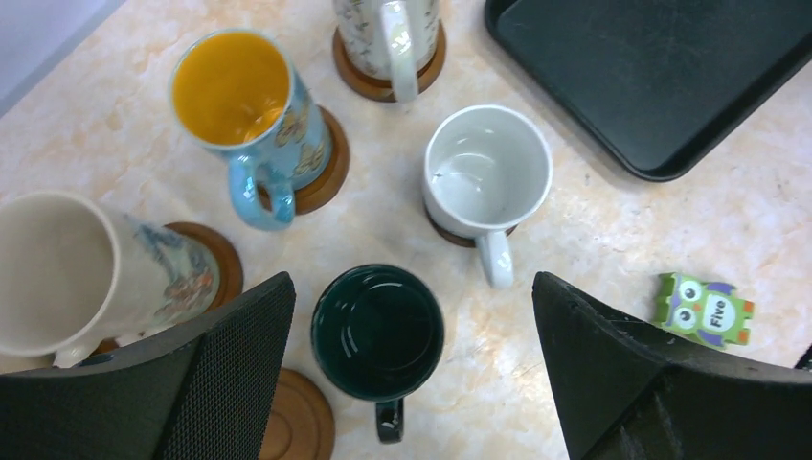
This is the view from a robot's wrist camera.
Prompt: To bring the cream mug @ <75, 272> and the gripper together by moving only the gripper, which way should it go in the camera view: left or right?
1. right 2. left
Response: 2

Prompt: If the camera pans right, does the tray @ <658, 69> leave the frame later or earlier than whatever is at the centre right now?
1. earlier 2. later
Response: 2

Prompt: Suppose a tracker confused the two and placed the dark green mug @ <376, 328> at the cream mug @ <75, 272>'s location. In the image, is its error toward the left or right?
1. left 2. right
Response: 1

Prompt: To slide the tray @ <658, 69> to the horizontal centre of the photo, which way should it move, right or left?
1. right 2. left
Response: 2

